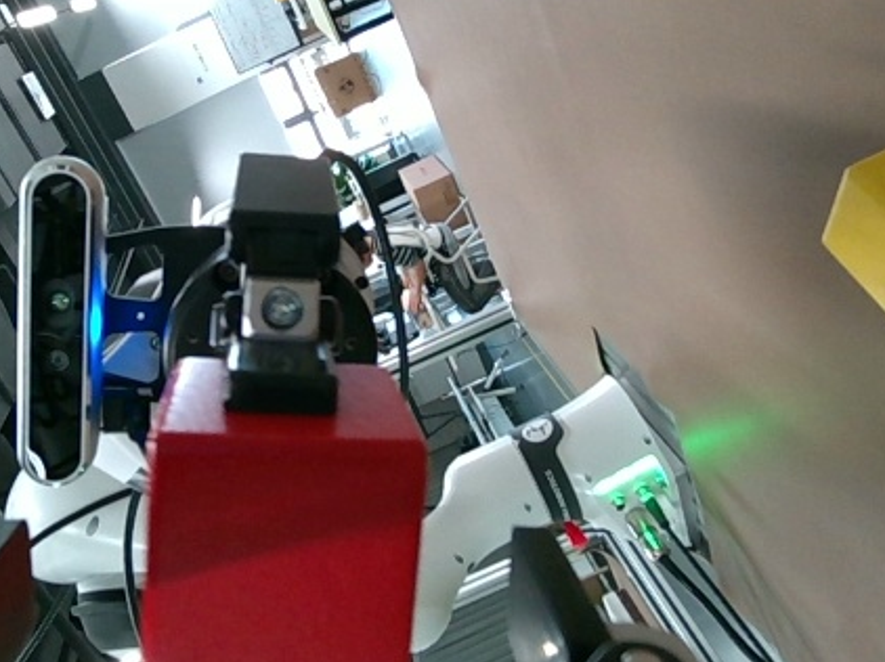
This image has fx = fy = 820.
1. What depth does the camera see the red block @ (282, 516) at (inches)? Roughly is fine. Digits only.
7
